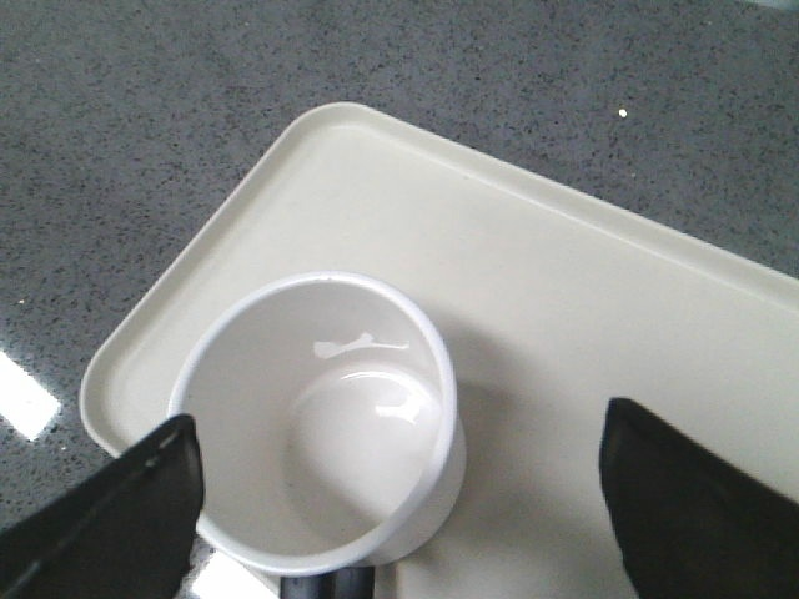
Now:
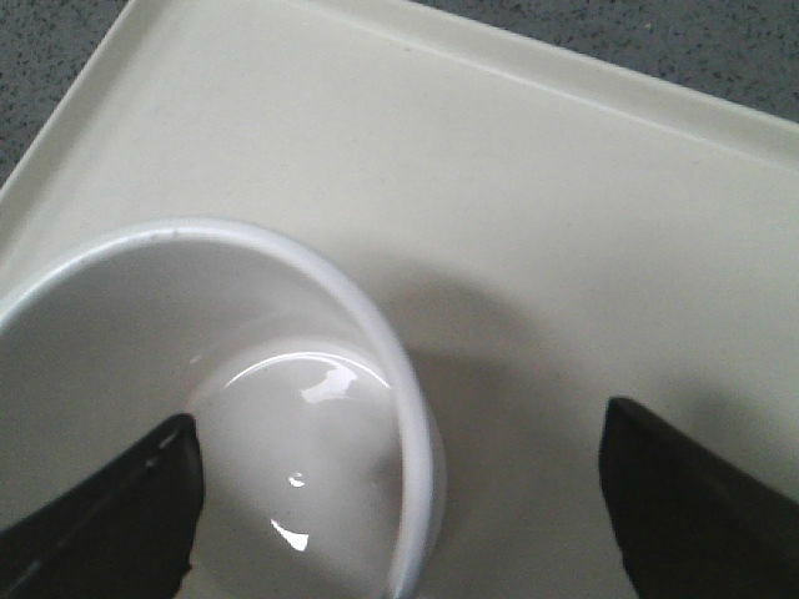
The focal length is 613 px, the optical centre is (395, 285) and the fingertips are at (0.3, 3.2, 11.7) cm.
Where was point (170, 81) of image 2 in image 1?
[304, 186]
